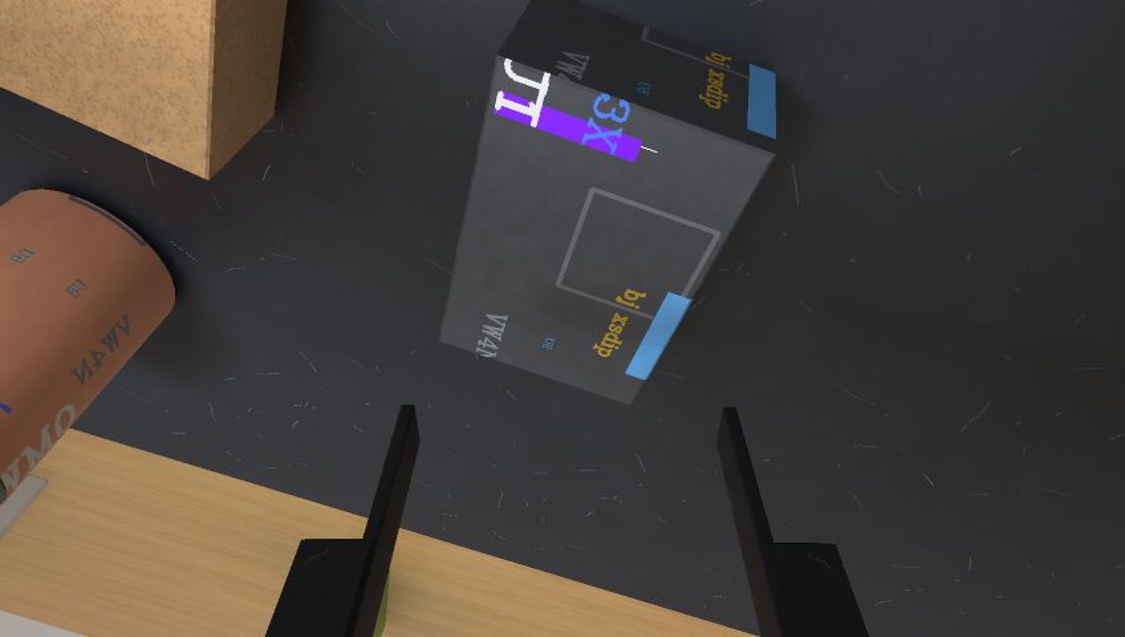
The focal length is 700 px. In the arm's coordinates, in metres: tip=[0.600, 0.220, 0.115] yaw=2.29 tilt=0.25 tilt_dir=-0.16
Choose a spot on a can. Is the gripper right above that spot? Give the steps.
Can: pixel (66, 315)
Going straight down, the gripper lands at: (602, 285)
Gap right in the image ≈ -0.198 m
Gap up in the image ≈ -0.046 m
Image right, in the arm's axes = (cos(yaw), sin(yaw)) = (cos(2.29), sin(2.29)) = (-0.659, 0.752)
Image up, in the arm's axes = (-sin(yaw), cos(yaw)) = (-0.752, -0.659)
Move = gap right · image right + gap up · image up = -0.198 · (-0.659, 0.752) + (-0.046) · (-0.752, -0.659) = (0.165, -0.119) m
Target = tip + move = (0.600, 0.220) + (0.165, -0.119) = (0.765, 0.101) m
Distance to move = √(0.165² + (-0.119)²) = 0.203 m
Lined up (within 0.02 m)? 0.203 ≥ 0.02, so no
